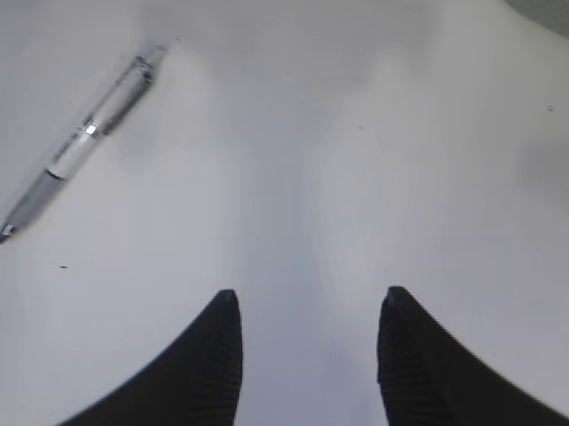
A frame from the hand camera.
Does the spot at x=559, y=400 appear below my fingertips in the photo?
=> Yes.
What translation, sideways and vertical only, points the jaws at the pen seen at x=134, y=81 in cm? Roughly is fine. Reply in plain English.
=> Just 10 cm left and 2 cm up.
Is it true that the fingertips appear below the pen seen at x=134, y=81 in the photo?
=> Yes.
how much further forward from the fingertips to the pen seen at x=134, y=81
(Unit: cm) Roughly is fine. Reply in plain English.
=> Estimated 18 cm.
